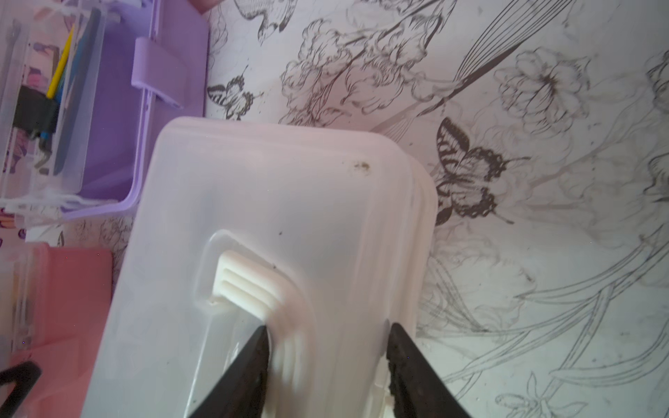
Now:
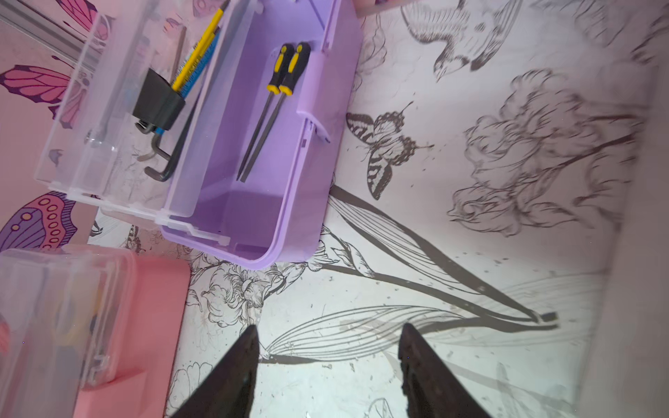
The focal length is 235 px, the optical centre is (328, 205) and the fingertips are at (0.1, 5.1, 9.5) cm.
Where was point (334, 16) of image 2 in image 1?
[157, 10]
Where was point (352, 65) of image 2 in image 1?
[202, 49]
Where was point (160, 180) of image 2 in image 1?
[53, 175]
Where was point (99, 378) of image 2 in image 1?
[29, 344]
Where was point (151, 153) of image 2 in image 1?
[44, 157]
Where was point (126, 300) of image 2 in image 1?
[42, 282]
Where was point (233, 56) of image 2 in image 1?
[96, 61]
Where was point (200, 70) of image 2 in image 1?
[69, 78]
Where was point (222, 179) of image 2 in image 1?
[119, 168]
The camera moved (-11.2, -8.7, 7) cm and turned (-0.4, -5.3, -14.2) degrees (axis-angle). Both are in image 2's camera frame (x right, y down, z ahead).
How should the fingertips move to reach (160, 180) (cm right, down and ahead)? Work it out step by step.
In image 1: (53, 175)
Lens distortion: small
With the camera's turn undone = (53, 175) rotated by (0.4, 5.3, 14.2) degrees = (113, 118)
Disparity in y = 118 - 180 = -62 px
Pixels from centre = 118 - 205 = -87 px
Depth = (focal length * move down - pixels from centre * move ahead) / disparity = (235 * (-8.7) - (-87) * 7) / (-62) = (-2044.5 - (-609)) / (-62) = -1435.5 / (-62) = 23.2 cm
Right of the camera ~ -16.7 cm
Down from the camera ~ -2.2 cm
Offset = (right, down, depth) - fingertips = (-16.7, -2.2, 23.2) - (0.1, 5.1, 9.5) = (-16.8, -7.3, 13.7) cm
Would closing now pinch that exact spot? no
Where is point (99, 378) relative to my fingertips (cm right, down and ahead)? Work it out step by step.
In image 1: (29, 344)
Lens distortion: small
With the camera's turn undone = (29, 344) rotated by (0.4, 5.3, 14.2) degrees = (60, 261)
Disparity in y = 261 - 378 = -117 px
Pixels from centre = 261 - 205 = 56 px
Depth = (focal length * move down - pixels from centre * move ahead) / disparity = (235 * (-8.7) - 56 * 7) / (-117) = (-2044.5 - 392) / (-117) = -2436.5 / (-117) = 20.8 cm
Right of the camera ~ -20.3 cm
Down from the camera ~ 14.4 cm
Offset = (right, down, depth) - fingertips = (-20.3, 14.4, 20.8) - (0.1, 5.1, 9.5) = (-20.4, 9.3, 11.3) cm
Would closing now pinch that exact spot? no
